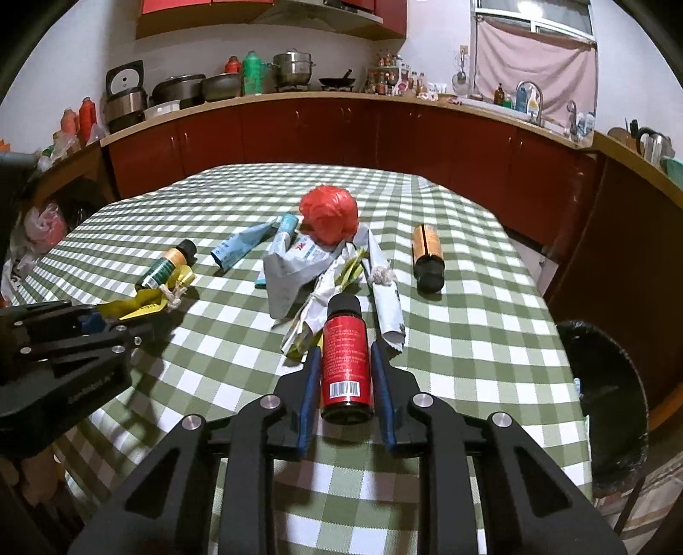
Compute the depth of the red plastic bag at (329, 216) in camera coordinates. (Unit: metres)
0.208m
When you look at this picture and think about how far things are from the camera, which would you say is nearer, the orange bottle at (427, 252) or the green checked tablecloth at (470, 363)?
the green checked tablecloth
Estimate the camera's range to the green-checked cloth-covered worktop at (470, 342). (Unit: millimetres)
153mm
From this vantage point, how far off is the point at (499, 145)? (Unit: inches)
48.0in
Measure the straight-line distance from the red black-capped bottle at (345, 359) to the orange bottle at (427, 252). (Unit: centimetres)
11.4cm
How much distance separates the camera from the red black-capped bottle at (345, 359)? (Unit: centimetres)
11.7cm
